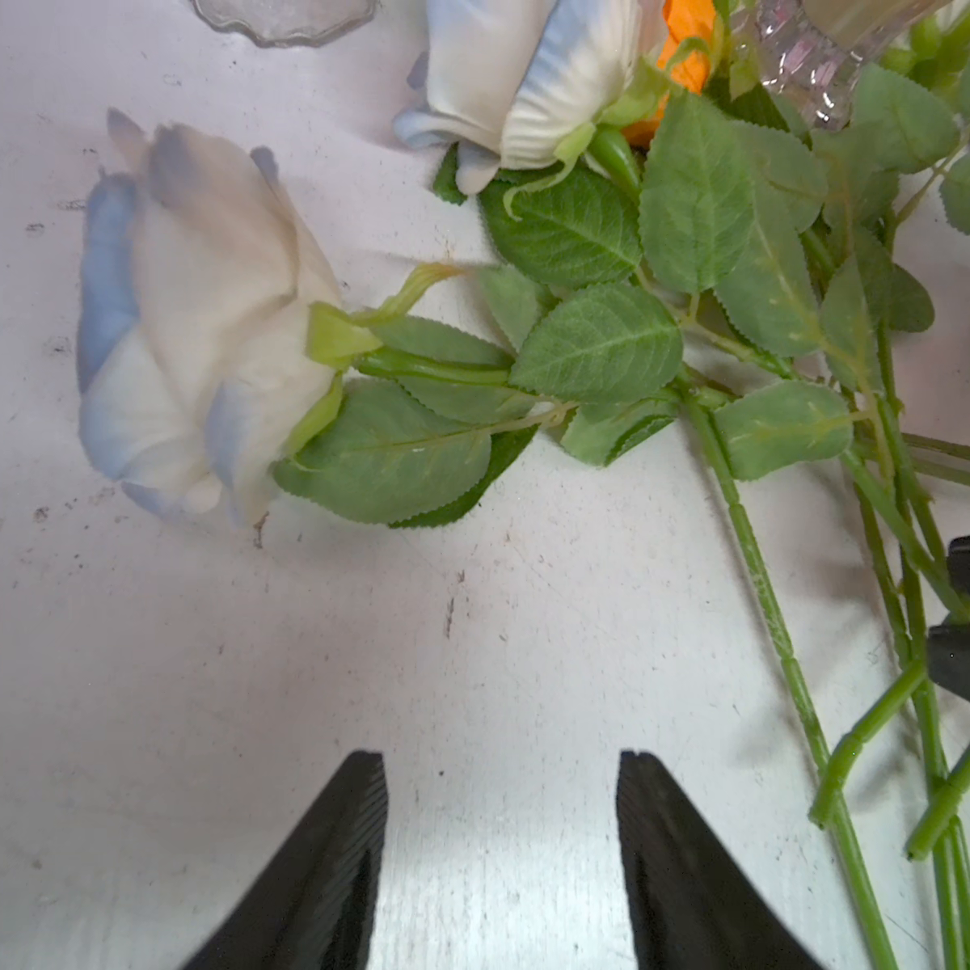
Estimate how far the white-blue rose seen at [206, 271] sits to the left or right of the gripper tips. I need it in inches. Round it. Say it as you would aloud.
two inches to the left

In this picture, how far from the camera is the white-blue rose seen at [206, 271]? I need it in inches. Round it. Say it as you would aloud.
four inches

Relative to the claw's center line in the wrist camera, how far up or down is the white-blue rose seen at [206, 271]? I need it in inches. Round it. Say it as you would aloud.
three inches up

